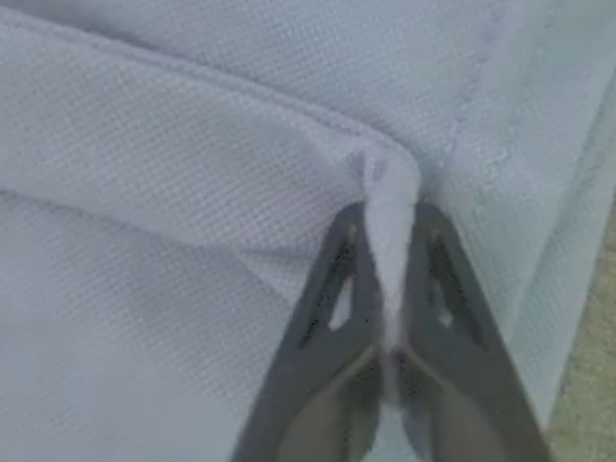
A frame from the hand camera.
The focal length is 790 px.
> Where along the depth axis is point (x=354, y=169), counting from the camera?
~3.9 inches
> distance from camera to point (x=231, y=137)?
~4.0 inches
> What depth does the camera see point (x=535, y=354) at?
~4.3 inches
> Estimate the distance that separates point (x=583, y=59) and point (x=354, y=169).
~1.3 inches
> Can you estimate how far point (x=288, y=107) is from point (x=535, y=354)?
~1.9 inches
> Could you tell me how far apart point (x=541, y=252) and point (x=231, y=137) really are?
~1.7 inches
